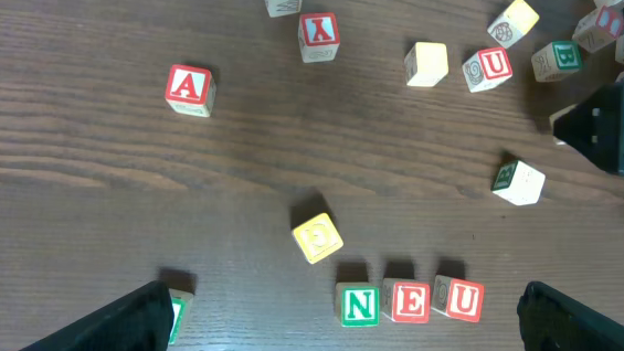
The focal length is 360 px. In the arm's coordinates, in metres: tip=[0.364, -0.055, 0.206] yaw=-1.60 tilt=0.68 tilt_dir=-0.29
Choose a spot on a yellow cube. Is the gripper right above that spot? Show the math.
Yellow cube: pixel (426, 57)
Where the gripper would land: (287, 264)
Offset right in the image ≈ 0.113 m
Offset up in the image ≈ 0.182 m
Image right, in the arm's axes = (cos(yaw), sin(yaw)) = (cos(-1.60), sin(-1.60)) = (-0.029, -1.000)
Image up, in the arm's axes = (-sin(yaw), cos(yaw)) = (1.000, -0.029)
Move = offset right * image right + offset up * image up = 0.113 * (-0.029, -1.000) + 0.182 * (1.000, -0.029) = (0.179, -0.118) m
Goal = tip + move = (0.364, -0.055) + (0.179, -0.118) = (0.543, -0.173) m
Distance to move = sqrt(0.179^2 + (-0.118)^2) = 0.214 m
Lined up (within 0.02 m)? 0.214 >= 0.02, so no
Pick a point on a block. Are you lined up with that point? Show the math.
Block: pixel (316, 235)
Where the gripper would land: (287, 264)
Offset right in the image ≈ 0.019 m
Offset up in the image ≈ 0.024 m
Image right, in the arm's axes = (cos(yaw), sin(yaw)) = (cos(-1.60), sin(-1.60)) = (-0.029, -1.000)
Image up, in the arm's axes = (-sin(yaw), cos(yaw)) = (1.000, -0.029)
Move = offset right * image right + offset up * image up = 0.019 * (-0.029, -1.000) + 0.024 * (1.000, -0.029) = (0.023, -0.020) m
Goal = tip + move = (0.364, -0.055) + (0.023, -0.020) = (0.387, -0.075) m
Distance to move = sqrt(0.023^2 + (-0.020)^2) = 0.030 m
Lined up (within 0.02 m)? 0.030 >= 0.02, so no
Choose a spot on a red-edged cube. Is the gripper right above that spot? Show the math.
Red-edged cube: pixel (404, 304)
Where the gripper would land: (287, 264)
Offset right in the image ≈ 0.091 m
Offset up in the image ≈ -0.028 m
Image right, in the arm's axes = (cos(yaw), sin(yaw)) = (cos(-1.60), sin(-1.60)) = (-0.029, -1.000)
Image up, in the arm's axes = (-sin(yaw), cos(yaw)) = (1.000, -0.029)
Move = offset right * image right + offset up * image up = 0.091 * (-0.029, -1.000) + (-0.028) * (1.000, -0.029) = (-0.031, -0.090) m
Goal = tip + move = (0.364, -0.055) + (-0.031, -0.090) = (0.333, -0.145) m
Distance to move = sqrt((-0.031)^2 + (-0.090)^2) = 0.095 m
Lined up (within 0.02 m)? 0.095 >= 0.02, so no
